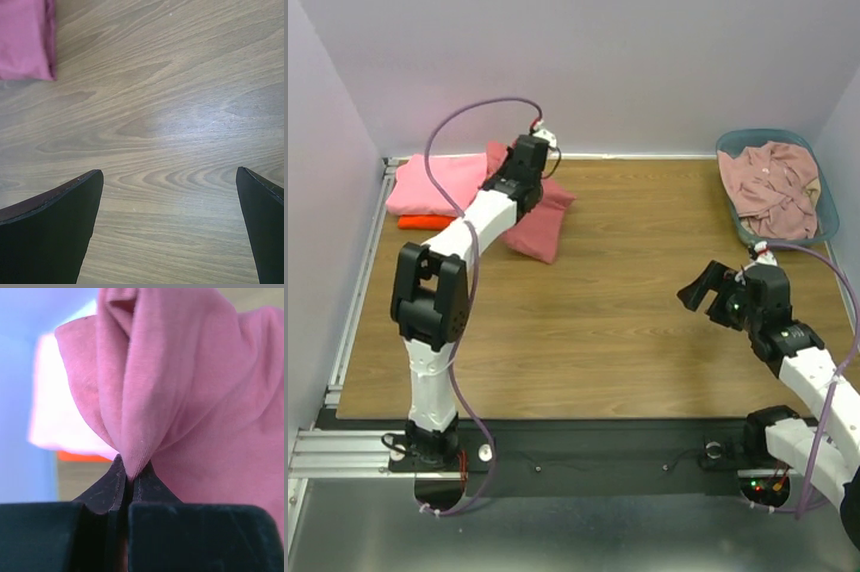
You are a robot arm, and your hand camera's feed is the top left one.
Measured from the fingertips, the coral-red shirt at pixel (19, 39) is 39.5 centimetres away.
